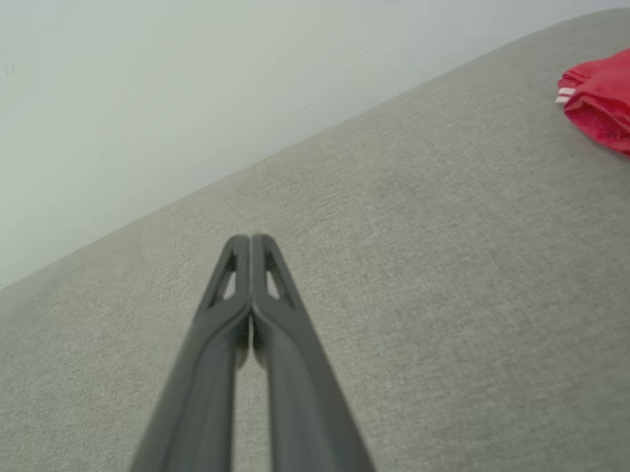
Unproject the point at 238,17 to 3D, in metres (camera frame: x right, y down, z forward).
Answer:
(-0.108, -0.313, 0.560)

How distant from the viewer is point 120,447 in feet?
0.76

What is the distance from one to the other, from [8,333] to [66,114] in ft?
1.25

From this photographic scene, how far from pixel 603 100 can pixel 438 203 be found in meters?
0.10

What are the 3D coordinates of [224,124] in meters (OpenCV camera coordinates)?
(-0.147, -0.183, 0.644)

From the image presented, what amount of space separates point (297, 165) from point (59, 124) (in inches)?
18.28

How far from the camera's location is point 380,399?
0.20 m

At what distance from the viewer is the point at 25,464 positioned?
249 mm

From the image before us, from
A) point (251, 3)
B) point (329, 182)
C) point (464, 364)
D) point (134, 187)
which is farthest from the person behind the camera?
point (134, 187)

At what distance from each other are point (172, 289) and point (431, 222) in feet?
0.68

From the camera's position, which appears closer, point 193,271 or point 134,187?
point 193,271

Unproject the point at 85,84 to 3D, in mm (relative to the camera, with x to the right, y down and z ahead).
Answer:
(-360, -241, 584)

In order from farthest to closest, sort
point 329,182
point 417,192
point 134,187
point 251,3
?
point 134,187, point 251,3, point 329,182, point 417,192

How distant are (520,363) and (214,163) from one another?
0.58 m

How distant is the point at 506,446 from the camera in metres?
0.17

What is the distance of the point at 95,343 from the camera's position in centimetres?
31.6

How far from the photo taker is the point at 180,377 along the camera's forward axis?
0.07m

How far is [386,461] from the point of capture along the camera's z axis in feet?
0.60

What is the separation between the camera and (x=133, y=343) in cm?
29.5

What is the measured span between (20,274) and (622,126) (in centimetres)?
98.2

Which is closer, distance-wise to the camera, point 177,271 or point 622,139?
point 622,139

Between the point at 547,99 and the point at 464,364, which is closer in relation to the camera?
the point at 464,364

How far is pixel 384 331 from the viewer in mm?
227
